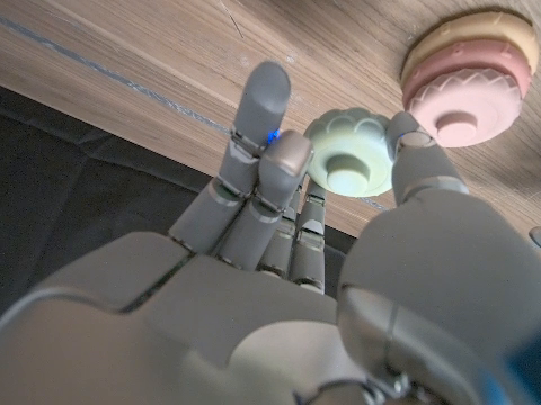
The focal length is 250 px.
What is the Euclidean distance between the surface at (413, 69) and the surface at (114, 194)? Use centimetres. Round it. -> around 60 cm
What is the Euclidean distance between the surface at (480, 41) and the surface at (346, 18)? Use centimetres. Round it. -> around 10 cm
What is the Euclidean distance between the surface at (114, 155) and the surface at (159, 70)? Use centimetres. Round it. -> around 33 cm
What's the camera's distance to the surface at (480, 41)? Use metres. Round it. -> around 0.16 m
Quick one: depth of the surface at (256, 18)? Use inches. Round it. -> around 9 in
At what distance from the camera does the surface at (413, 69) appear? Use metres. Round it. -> around 0.19 m
